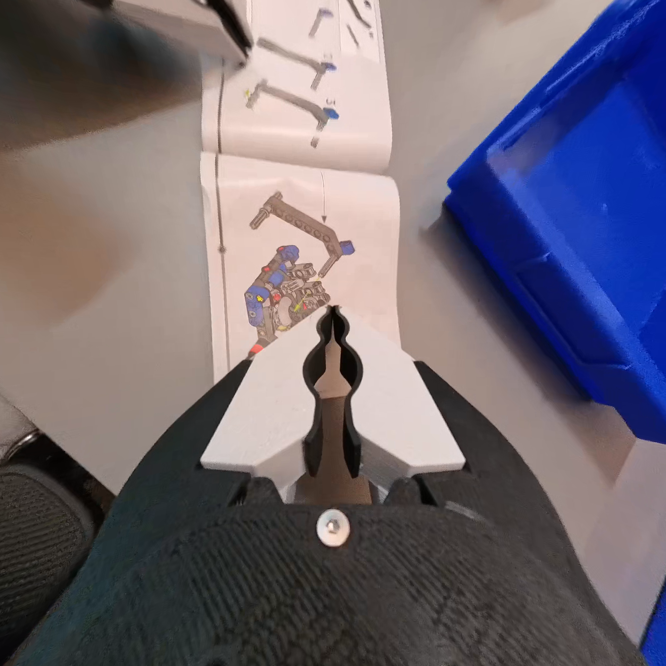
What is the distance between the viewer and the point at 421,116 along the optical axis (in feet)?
0.626

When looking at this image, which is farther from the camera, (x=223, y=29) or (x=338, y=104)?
(x=338, y=104)

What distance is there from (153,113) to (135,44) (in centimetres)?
3.7

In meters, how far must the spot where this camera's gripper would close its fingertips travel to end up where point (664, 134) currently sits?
0.376

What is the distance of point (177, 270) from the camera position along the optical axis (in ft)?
0.449

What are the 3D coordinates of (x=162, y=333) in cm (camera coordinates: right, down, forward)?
(-8.0, 0.0, 13.2)

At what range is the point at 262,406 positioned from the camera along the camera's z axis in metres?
0.078

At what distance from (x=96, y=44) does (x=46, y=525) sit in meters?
0.240

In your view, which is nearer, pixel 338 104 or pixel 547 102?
pixel 547 102

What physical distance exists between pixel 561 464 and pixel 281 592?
0.229 metres

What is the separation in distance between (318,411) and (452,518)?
39 mm

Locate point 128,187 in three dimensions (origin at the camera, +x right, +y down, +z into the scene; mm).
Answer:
(-98, -70, 134)

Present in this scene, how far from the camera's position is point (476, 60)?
211 millimetres

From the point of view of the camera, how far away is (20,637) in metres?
0.134

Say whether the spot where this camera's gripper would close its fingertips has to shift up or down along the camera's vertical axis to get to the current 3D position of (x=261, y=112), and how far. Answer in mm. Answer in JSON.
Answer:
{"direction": "up", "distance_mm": 105}

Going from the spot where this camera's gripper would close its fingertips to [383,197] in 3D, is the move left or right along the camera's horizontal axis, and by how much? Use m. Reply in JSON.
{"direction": "right", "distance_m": 0.031}

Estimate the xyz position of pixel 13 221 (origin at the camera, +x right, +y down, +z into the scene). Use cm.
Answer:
(-13.7, -4.8, 12.0)

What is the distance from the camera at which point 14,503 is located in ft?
0.457

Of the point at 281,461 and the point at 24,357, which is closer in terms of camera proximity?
the point at 281,461

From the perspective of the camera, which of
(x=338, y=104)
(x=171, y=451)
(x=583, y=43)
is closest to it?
(x=171, y=451)

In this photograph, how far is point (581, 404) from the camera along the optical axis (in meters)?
0.204

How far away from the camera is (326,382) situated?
15.1cm

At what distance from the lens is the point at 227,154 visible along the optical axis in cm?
15.2

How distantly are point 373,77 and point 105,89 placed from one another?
0.152 m

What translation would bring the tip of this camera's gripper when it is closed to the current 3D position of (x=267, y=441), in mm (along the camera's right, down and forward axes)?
(-16, 41, -84)

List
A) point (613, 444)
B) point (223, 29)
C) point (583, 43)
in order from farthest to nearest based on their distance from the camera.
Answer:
point (613, 444) > point (223, 29) > point (583, 43)

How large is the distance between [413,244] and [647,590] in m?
0.340
